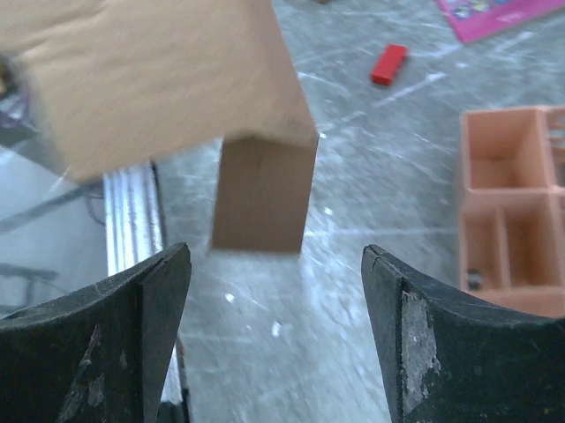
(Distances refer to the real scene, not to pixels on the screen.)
The distance separating the point at <375, 359> and the point at <113, 233> is roughly 41 cm.
Of the point at <27, 373> and the point at <375, 359>, the one in front from the camera's view is the point at <27, 373>.
By my estimate, the point at <413, 200> is 40 cm from the camera.
The z-distance from the camera to the point at <62, 358> is 6 cm.
When the point at <113, 233> and the point at <463, 195> are compared by camera distance, the farther is the point at <113, 233>.
Relative to the camera, the point at <418, 27> sits at a depth of 49 cm.
The segment joining the point at <27, 373> and the point at <463, 195> has a length of 35 cm.
Between the point at <62, 358> and the point at <413, 200>, the distance is 39 cm.
